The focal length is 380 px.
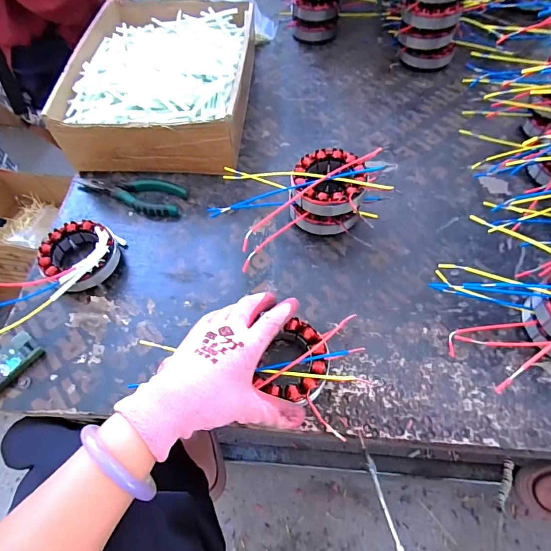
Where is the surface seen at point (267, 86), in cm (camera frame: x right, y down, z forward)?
(-1.4, -31.6, 65.0)

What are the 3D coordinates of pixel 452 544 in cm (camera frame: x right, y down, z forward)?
(34.0, 52.0, 74.5)

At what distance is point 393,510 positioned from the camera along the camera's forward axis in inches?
31.18

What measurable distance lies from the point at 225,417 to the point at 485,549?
0.756 metres

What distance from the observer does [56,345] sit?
403 millimetres

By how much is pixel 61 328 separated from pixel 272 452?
46.8 cm

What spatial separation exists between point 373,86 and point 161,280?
18.86 inches

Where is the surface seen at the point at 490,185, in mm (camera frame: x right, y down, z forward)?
(281, -117, 517)

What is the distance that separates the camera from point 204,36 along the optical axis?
59.3cm

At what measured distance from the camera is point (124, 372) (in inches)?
15.11

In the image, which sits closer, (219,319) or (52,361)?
(219,319)

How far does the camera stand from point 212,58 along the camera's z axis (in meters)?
0.553

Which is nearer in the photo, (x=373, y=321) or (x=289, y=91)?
(x=373, y=321)

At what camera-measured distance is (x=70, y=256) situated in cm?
46.0

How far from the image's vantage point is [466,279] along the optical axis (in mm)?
433

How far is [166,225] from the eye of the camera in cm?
49.1

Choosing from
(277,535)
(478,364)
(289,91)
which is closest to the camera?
(478,364)

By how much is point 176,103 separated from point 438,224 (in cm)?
35.8

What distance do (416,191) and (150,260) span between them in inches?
13.93

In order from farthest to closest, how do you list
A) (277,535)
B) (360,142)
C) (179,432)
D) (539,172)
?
(277,535) > (360,142) > (539,172) > (179,432)

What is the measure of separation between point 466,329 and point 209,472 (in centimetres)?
49.6

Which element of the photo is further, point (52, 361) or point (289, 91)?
point (289, 91)

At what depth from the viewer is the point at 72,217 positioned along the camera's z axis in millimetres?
495
